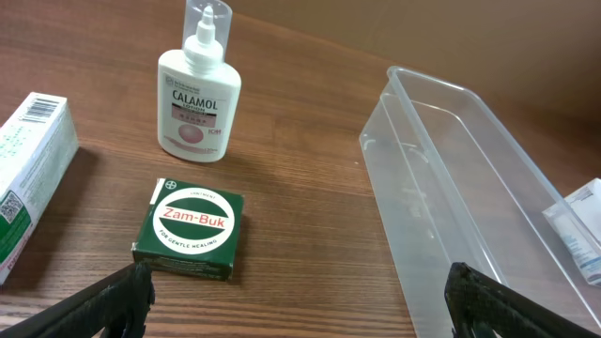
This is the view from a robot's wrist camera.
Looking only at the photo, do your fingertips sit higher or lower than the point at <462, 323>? Higher
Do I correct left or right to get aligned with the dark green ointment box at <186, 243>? Left
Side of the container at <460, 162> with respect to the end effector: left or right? Right
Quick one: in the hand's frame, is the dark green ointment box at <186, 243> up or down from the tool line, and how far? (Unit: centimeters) 6.3 centimeters down
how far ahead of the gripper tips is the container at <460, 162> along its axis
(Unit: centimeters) 26.8 centimeters
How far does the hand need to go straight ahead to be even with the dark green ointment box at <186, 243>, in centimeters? 9.1 centimeters
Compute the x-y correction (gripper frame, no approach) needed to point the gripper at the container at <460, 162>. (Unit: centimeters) 19.6 centimeters right; 8.4 centimeters down
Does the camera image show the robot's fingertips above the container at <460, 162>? No
